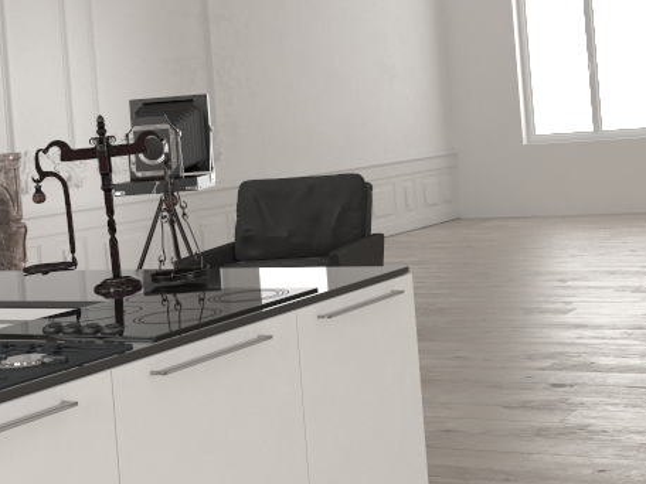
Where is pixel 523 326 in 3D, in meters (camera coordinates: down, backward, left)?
(0.49, -7.38, -1.18)

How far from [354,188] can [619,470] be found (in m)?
3.43

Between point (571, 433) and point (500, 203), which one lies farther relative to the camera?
point (500, 203)

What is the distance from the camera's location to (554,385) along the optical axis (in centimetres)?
580

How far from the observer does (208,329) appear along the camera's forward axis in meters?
2.74

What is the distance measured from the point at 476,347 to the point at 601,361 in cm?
85

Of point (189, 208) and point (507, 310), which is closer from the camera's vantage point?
point (507, 310)

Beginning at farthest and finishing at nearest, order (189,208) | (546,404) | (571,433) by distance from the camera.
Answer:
(189,208) → (546,404) → (571,433)

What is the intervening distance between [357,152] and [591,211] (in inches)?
114

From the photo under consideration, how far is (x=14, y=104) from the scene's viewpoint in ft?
29.4

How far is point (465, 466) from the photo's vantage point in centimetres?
467

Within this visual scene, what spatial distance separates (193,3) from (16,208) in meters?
3.03

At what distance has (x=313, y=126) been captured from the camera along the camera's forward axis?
12.2m

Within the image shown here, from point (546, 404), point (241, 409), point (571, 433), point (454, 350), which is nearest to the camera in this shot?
point (241, 409)

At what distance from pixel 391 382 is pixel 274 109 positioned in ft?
27.6

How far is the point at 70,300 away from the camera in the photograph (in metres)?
3.40

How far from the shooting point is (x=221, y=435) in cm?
276

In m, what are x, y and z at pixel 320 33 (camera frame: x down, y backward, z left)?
(-2.06, -12.30, 0.03)

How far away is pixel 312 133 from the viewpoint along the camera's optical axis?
12149 mm

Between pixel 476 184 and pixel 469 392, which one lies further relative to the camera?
pixel 476 184

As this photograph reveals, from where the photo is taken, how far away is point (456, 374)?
625 cm

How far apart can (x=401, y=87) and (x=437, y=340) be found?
6851 mm

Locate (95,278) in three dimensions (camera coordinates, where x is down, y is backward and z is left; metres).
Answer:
(0.10, -3.87, 0.68)
